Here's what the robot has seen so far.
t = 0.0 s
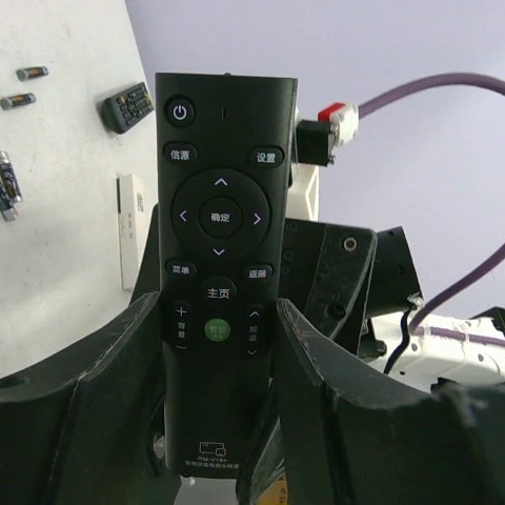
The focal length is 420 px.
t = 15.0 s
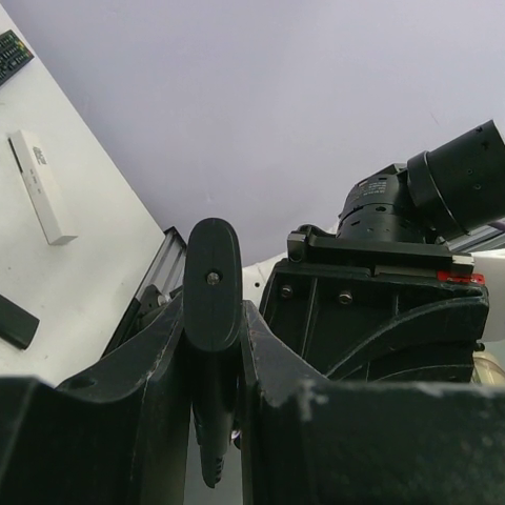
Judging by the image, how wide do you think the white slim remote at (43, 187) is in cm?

About 3.4 centimeters.

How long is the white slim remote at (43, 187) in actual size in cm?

About 15.4 centimeters, I think.

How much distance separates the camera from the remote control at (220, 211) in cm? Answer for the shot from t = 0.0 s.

It's 12.6 centimeters away.

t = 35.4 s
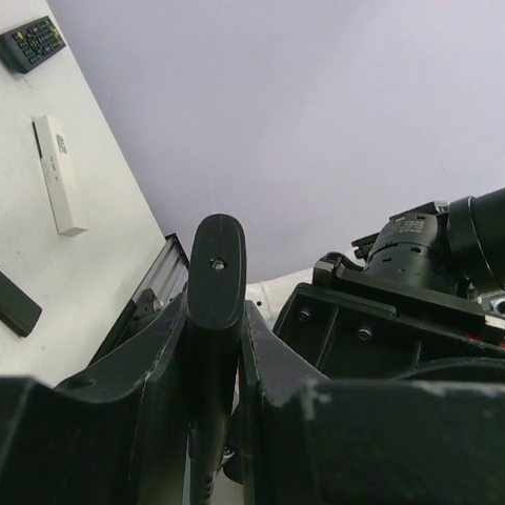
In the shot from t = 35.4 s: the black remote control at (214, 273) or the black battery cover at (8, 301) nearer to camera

The black remote control is closest.

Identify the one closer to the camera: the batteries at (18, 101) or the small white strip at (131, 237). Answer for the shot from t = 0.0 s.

the batteries

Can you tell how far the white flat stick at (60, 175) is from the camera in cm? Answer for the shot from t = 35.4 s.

Somewhere near 50.0 centimeters.

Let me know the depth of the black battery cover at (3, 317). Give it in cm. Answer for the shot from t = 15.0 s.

The black battery cover at (3, 317) sits about 39.0 centimeters away.

